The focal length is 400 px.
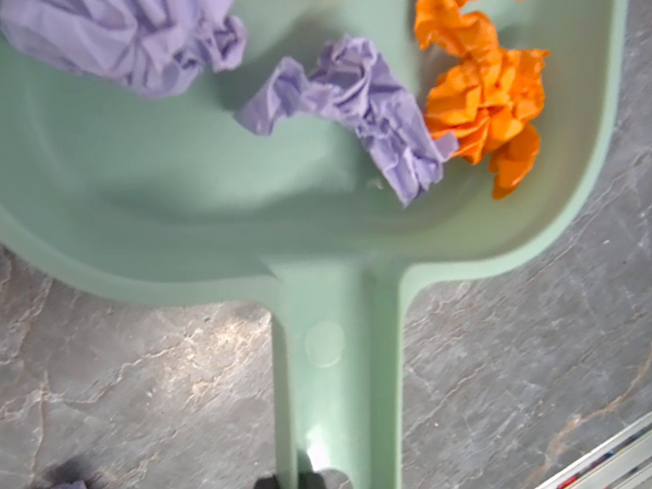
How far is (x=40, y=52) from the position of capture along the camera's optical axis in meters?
0.07

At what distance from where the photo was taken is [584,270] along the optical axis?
19.3 cm

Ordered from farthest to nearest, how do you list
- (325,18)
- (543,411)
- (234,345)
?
(543,411)
(234,345)
(325,18)

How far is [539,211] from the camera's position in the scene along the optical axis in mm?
106

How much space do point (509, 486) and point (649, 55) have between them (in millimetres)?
201

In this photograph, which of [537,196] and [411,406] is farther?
[411,406]

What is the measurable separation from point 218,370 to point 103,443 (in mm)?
51

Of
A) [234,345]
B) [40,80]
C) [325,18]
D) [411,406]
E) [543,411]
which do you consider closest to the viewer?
[40,80]

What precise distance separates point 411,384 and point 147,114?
5.81 inches

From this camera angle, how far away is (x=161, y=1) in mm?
71

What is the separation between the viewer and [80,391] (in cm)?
13.0

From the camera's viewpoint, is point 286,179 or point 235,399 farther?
point 235,399

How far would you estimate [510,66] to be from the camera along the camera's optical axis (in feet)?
0.36

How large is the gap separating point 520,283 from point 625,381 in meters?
0.10

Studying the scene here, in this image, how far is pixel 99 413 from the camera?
0.14 m

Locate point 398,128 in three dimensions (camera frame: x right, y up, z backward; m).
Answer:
(0.017, 0.026, -0.102)

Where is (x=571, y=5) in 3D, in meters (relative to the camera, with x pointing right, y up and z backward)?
(0.060, 0.055, -0.113)

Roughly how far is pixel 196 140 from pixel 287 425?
0.07 m

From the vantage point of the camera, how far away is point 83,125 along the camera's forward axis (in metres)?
0.09

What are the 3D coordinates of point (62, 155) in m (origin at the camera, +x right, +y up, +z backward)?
(-0.060, 0.019, -0.085)

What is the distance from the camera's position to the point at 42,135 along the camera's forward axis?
83mm

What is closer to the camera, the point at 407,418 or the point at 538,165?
the point at 538,165

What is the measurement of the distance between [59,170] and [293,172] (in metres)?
0.06
